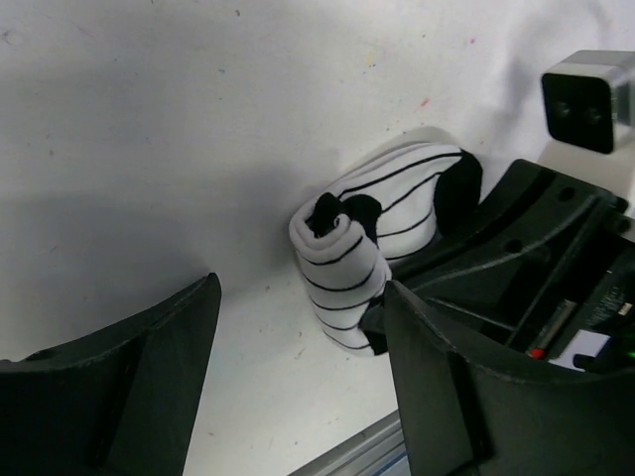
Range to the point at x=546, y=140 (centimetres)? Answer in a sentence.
The z-distance from the camera to the point at x=546, y=140 is 31 cm.

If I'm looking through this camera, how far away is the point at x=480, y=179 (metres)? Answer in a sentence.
From the viewpoint of this photo, the point at x=480, y=179 is 0.22 m away.

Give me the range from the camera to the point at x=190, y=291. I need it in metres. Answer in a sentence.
The camera sees the point at x=190, y=291 at a depth of 0.13 m.

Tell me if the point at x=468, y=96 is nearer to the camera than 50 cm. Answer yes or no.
Yes.

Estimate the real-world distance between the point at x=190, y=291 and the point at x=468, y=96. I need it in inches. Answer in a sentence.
The direct distance between the point at x=190, y=291 and the point at x=468, y=96 works out to 7 in.

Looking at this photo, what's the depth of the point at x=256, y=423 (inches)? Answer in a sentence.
The point at x=256, y=423 lies at roughly 8 in from the camera.

